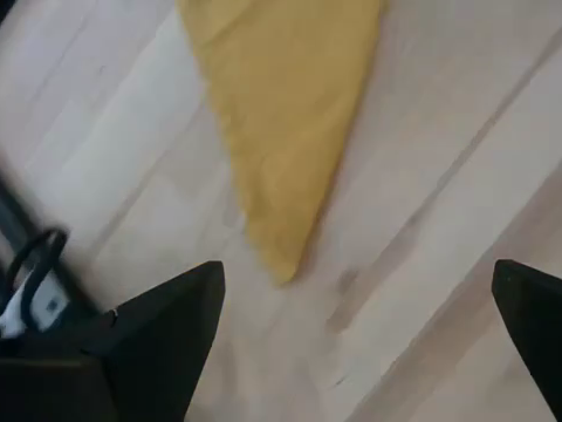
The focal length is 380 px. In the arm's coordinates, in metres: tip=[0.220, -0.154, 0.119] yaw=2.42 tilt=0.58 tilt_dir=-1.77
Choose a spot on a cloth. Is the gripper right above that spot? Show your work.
Cloth: at (283, 106)
Going straight down, the gripper lands at: (410, 274)
Offset right in the picture ≈ -0.082 m
Offset up in the picture ≈ 0.118 m
Picture right, in the arm's axes = (cos(yaw), sin(yaw)) = (cos(2.42), sin(2.42)) = (-0.751, 0.661)
Picture up, in the arm's axes = (-sin(yaw), cos(yaw)) = (-0.661, -0.751)
Move = offset right * picture right + offset up * picture up = -0.082 * (-0.751, 0.661) + 0.118 * (-0.661, -0.751) = (-0.016, -0.143) m
New position = tip + move = (0.220, -0.154) + (-0.016, -0.143) = (0.204, -0.297) m
Distance to move = sqrt((-0.016)^2 + (-0.143)^2) = 0.144 m
Lined up (within 0.02 m)? 0.144 >= 0.02, so no
